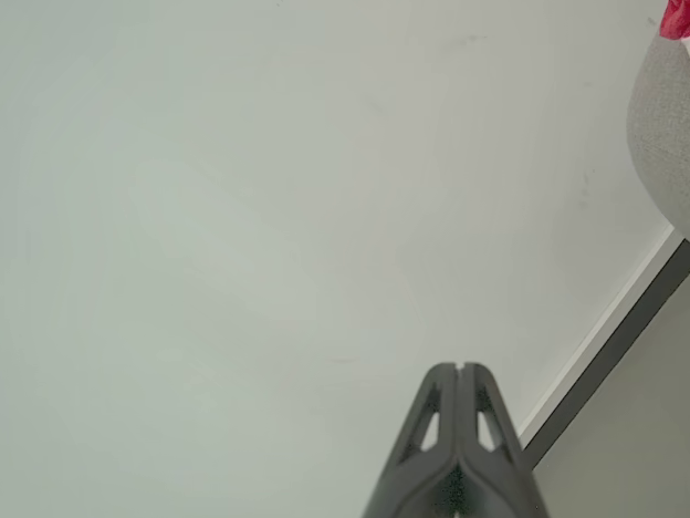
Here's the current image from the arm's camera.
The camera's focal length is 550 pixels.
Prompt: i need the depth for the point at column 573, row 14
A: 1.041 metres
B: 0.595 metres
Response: B

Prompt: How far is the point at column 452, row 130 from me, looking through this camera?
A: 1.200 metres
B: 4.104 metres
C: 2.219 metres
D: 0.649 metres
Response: D

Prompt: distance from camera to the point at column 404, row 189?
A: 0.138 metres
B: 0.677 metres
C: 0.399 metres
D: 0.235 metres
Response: B

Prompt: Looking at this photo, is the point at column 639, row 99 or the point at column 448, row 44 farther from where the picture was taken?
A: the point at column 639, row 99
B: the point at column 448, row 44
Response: B

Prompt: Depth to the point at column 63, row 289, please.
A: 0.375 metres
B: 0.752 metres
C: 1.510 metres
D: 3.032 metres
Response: B

